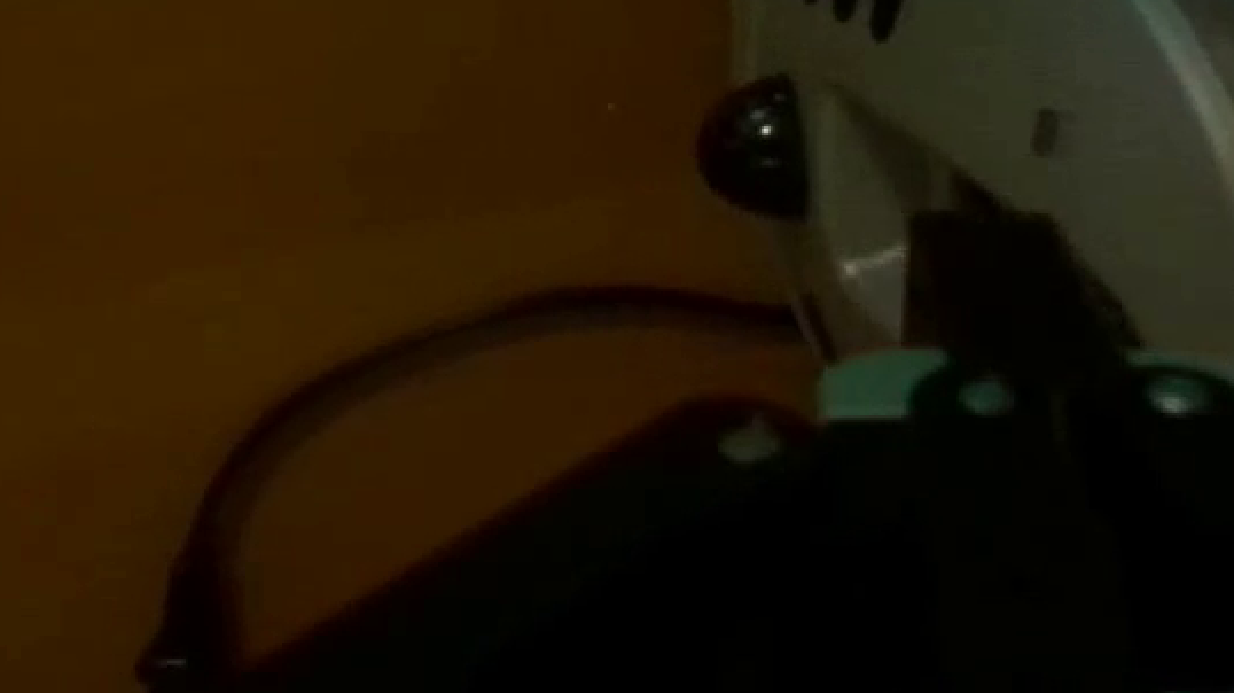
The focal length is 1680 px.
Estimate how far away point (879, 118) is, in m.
0.25
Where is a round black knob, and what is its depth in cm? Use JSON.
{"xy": [755, 148], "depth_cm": 28.3}
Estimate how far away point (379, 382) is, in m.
0.36
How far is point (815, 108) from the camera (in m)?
0.27
